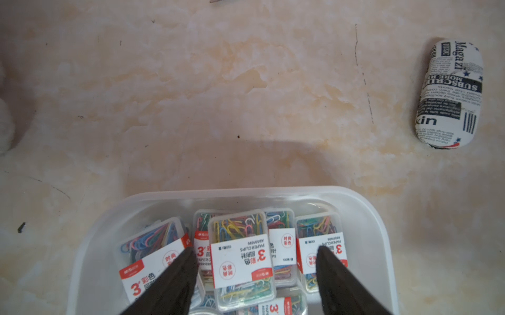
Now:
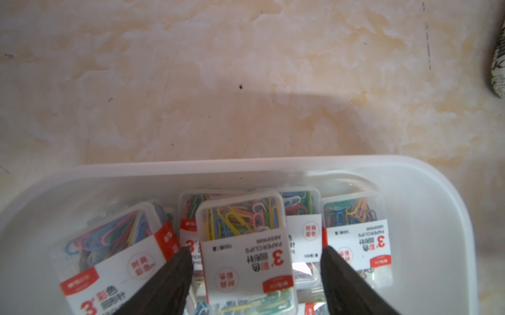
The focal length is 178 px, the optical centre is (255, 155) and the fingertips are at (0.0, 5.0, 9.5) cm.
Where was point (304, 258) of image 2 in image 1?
[283, 261]
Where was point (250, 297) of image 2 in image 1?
[243, 284]
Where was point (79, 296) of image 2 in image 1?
[131, 279]
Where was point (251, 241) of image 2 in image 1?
[244, 243]
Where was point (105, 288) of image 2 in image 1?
[147, 274]
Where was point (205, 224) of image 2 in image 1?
[213, 232]
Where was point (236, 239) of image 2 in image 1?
[234, 242]
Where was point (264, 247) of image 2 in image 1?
[253, 247]
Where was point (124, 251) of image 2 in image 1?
[160, 249]
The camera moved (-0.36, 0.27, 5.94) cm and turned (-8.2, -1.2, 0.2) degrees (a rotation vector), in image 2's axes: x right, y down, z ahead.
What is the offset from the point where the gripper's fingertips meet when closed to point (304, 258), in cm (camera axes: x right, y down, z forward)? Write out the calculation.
Same point in image 1: (283, 261)
Lens distortion: small
Without the rotation = (283, 261) rotated by (8.2, 1.2, -0.2) degrees = (285, 229)
Disparity in y = 229 − 258 = -29 px
Pixels from centre = 229 − 155 = 74 px
Depth = (focal length × move down − pixels from centre × move ahead) ÷ disparity = (178 × 0.27 − 74 × 5.94) ÷ (-29) = (48.06 − 439.56) ÷ (-29) = -391.5 ÷ (-29) = 13.5 cm
Right of the camera ≈ 3.7 cm
Down from the camera ≈ 7.3 cm
Offset = (right, down, depth) − fingertips = (3.7, 7.3, 13.5) − (0.0, 5.0, 9.5) = (3.7, 2.3, 4.0) cm
Between the fingers? no
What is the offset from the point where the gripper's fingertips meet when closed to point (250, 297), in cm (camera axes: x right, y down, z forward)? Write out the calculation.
Same point in image 1: (243, 284)
Lens distortion: small
Without the rotation = (243, 284) rotated by (8.2, 1.2, -0.2) degrees = (248, 248)
Disparity in y = 248 − 297 = -49 px
Pixels from centre = 248 − 155 = 93 px
Depth = (focal length × move down − pixels from centre × move ahead) ÷ disparity = (178 × 0.27 − 93 × 5.94) ÷ (-49) = (48.06 − 552.42) ÷ (-49) = -504.36 ÷ (-49) = 10.3 cm
Right of the camera ≈ -0.3 cm
Down from the camera ≈ 7.7 cm
Offset = (right, down, depth) − fingertips = (-0.3, 7.7, 10.3) − (0.0, 5.0, 9.5) = (-0.3, 2.7, 0.8) cm
Between the fingers? no
